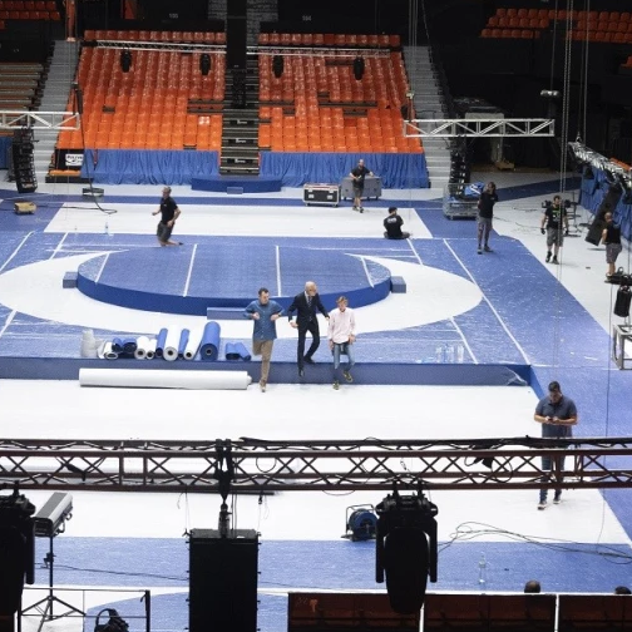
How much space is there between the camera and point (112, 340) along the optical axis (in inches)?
827

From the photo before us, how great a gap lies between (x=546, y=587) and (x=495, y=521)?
1.67 metres

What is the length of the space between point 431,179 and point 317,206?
411 centimetres

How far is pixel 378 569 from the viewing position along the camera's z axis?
456 inches

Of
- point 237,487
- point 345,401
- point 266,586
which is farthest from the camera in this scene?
point 345,401

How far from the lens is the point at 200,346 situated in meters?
20.5

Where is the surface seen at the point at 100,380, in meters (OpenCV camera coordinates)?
(-2.85, 0.86, 19.85)

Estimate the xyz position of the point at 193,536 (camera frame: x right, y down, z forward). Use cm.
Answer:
(-90, 162, 1111)

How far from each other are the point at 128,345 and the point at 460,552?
6.81 meters

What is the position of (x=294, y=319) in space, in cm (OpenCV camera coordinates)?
(-32, 5, 2222)

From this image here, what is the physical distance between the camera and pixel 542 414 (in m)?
16.3

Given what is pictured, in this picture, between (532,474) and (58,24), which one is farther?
(58,24)

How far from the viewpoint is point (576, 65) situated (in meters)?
38.7

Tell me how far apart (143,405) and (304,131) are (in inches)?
762

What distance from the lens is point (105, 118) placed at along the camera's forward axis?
3769cm

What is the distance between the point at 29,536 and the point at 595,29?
30.2 m

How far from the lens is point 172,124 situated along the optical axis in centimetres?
3767

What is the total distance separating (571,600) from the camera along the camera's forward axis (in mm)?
12713

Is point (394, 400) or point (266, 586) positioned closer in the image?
point (266, 586)

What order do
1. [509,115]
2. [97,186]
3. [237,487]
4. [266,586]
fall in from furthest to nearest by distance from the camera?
[509,115] → [97,186] → [266,586] → [237,487]

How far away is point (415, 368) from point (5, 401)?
5.46 meters

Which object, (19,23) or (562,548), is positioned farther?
(19,23)

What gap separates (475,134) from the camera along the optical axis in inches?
1250
